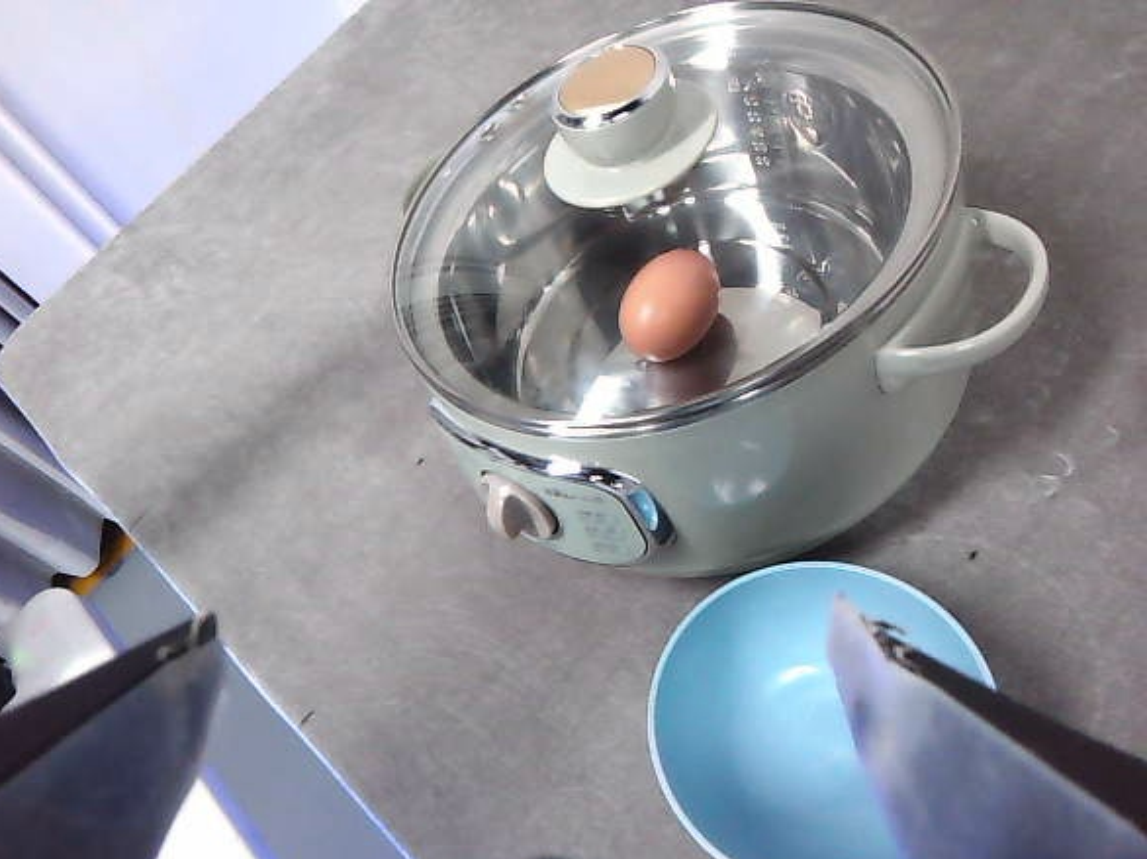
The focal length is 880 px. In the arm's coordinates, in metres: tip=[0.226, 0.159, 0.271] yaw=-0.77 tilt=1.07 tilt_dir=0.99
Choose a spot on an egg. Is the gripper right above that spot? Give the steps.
Egg: at (668, 302)
Spot straight below the gripper: below the image
Gap right in the image ≈ 0.009 m
Gap up in the image ≈ 0.247 m
Image right, in the arm's axes = (cos(yaw), sin(yaw)) = (cos(-0.77), sin(-0.77)) = (0.718, -0.696)
Image up, in the arm's axes = (-sin(yaw), cos(yaw)) = (0.696, 0.718)
Move = gap right · image right + gap up · image up = 0.009 · (0.718, -0.696) + 0.247 · (0.696, 0.718) = (0.178, 0.171) m
Goal = tip + move = (0.226, 0.159) + (0.178, 0.171) = (0.404, 0.330) m
Distance to move = √(0.178² + 0.171²) = 0.247 m
Lined up (within 0.02 m)? 0.247 ≥ 0.02, so no
